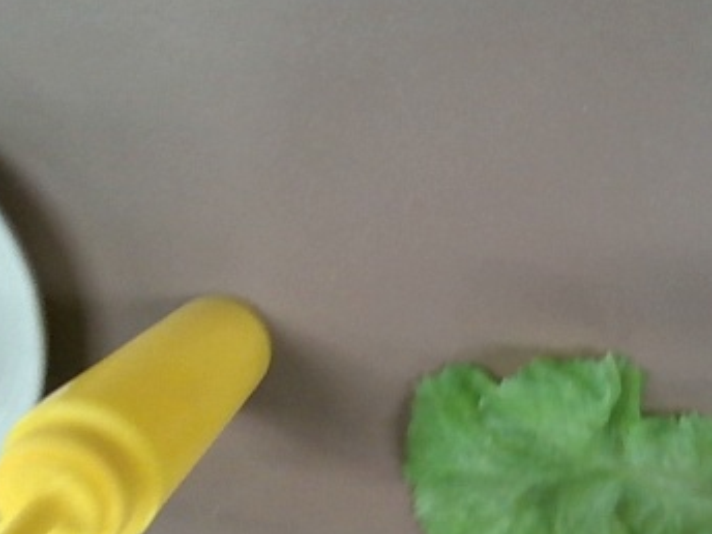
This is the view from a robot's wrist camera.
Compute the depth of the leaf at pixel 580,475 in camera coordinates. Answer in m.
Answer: 0.338 meters
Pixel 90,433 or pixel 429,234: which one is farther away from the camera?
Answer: pixel 429,234
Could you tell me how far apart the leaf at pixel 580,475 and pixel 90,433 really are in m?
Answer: 0.210 meters
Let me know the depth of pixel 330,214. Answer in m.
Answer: 0.346 meters
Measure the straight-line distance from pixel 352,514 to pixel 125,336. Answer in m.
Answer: 0.133 meters
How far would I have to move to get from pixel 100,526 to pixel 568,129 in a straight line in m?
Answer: 0.225 meters
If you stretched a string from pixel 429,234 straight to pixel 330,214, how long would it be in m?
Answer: 0.043 meters
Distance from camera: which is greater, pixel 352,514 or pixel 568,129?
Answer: pixel 352,514
